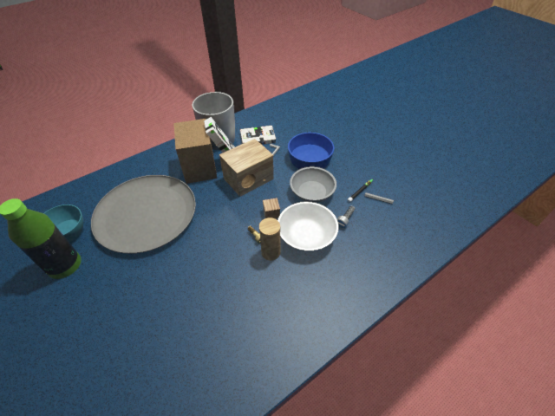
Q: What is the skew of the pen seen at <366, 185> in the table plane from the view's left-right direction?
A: 46 deg
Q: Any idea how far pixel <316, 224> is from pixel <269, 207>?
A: 9.7 cm
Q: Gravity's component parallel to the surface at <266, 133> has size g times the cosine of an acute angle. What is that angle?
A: 90 deg
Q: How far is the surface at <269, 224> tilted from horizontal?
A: 0 deg
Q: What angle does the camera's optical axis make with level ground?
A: 49 deg
